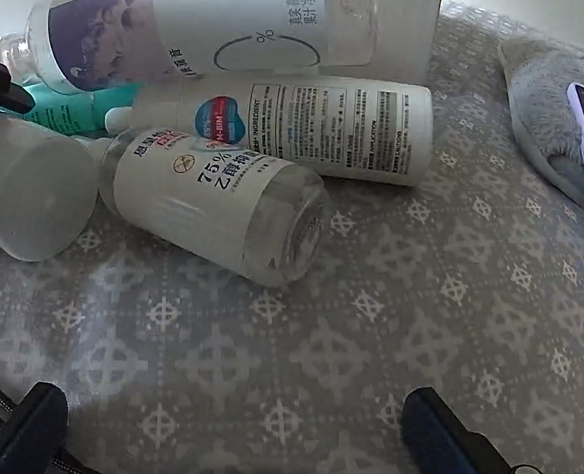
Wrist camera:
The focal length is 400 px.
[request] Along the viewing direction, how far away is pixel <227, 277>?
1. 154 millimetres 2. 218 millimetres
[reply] 1.
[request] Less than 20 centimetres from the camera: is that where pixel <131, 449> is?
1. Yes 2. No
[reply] 1.
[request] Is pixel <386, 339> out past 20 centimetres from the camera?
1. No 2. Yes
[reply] 1.
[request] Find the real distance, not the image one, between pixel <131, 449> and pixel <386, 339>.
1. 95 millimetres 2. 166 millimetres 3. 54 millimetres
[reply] 1.
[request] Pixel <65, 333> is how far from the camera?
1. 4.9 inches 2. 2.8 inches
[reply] 1.
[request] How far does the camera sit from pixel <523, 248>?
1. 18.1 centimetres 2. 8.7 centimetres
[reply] 1.
